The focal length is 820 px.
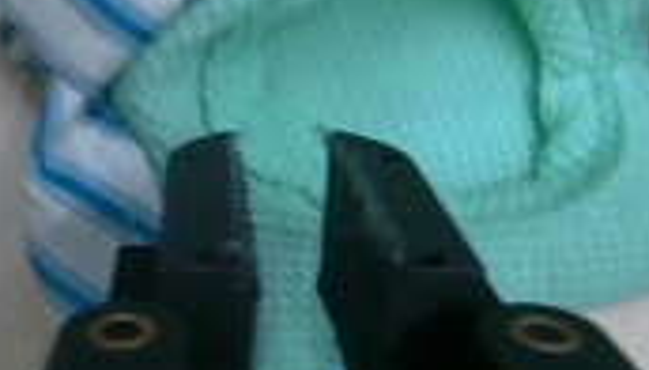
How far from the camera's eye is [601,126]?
136mm

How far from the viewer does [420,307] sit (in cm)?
7.7

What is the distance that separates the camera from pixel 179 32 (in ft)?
0.335

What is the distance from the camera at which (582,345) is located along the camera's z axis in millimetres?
73

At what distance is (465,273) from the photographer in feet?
0.253

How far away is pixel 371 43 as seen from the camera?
5.14 inches

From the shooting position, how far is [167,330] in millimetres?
69

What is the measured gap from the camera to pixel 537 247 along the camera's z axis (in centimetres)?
12.7
